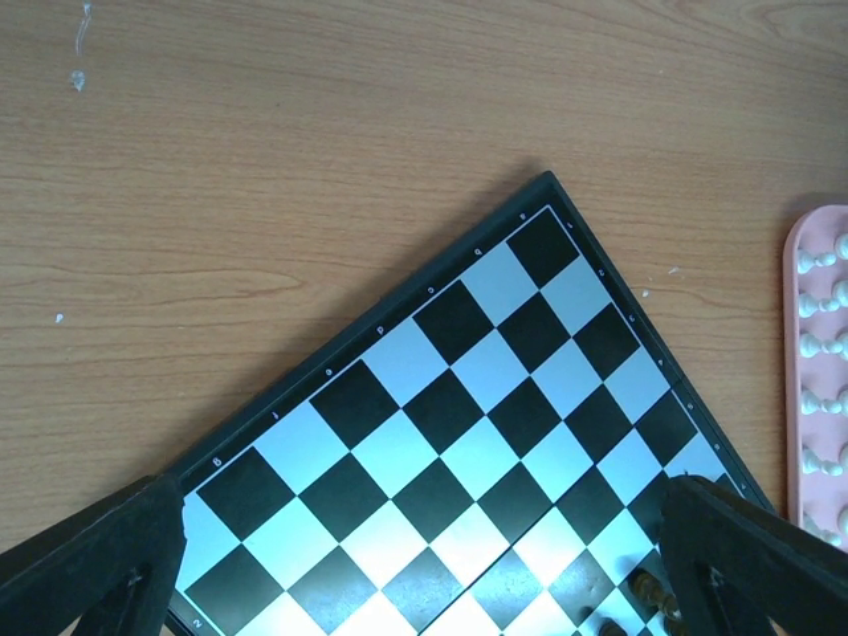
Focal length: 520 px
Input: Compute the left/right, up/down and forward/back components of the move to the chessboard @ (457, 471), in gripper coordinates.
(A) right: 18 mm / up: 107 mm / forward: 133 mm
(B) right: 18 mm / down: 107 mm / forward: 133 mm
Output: B
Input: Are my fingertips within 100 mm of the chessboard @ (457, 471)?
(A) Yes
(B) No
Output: B
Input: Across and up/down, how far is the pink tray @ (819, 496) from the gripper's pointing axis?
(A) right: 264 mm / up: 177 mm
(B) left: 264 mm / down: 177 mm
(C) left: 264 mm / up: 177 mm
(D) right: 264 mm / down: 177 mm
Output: D
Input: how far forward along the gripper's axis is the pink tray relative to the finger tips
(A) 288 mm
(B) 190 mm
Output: B
